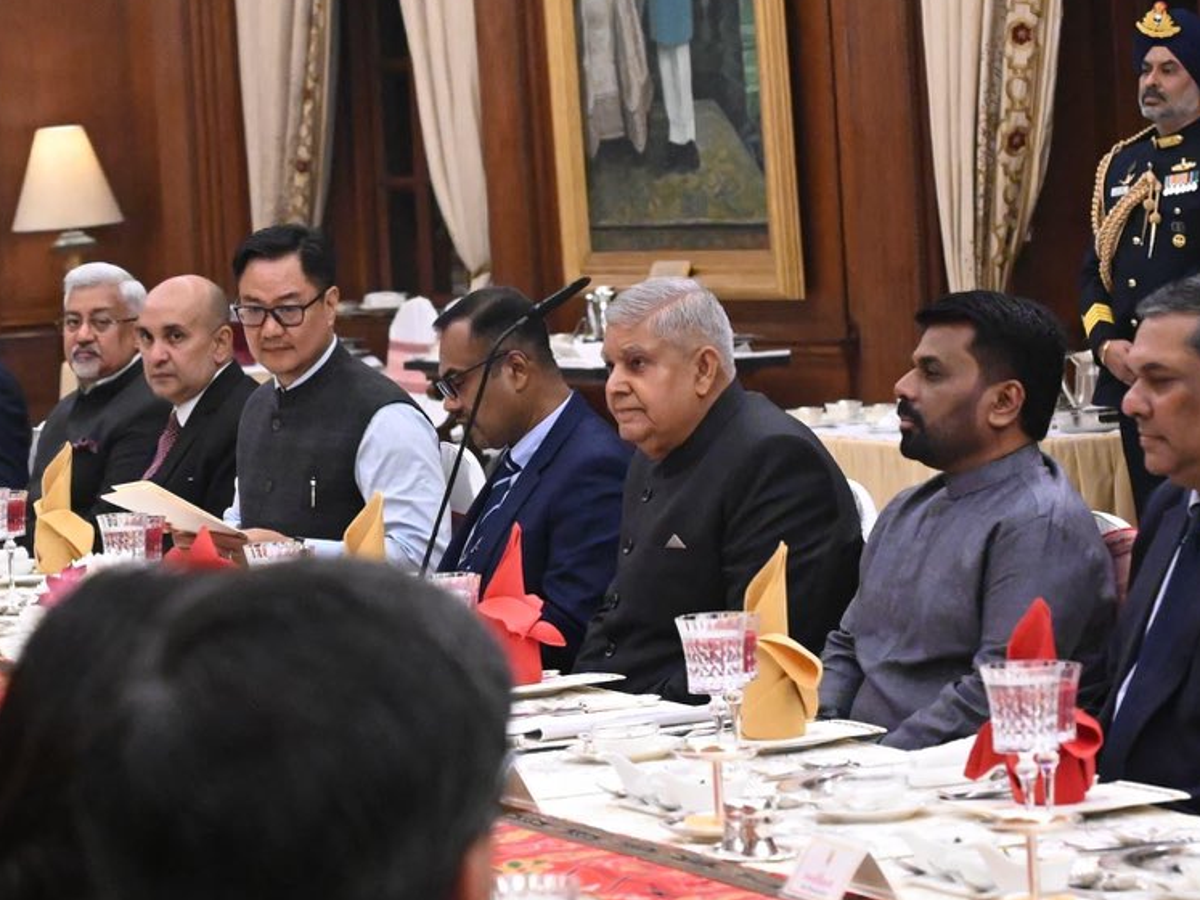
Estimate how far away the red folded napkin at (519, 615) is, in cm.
446.5
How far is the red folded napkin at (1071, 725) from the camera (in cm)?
353.9
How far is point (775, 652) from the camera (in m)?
3.992
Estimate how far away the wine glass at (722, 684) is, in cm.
387.5
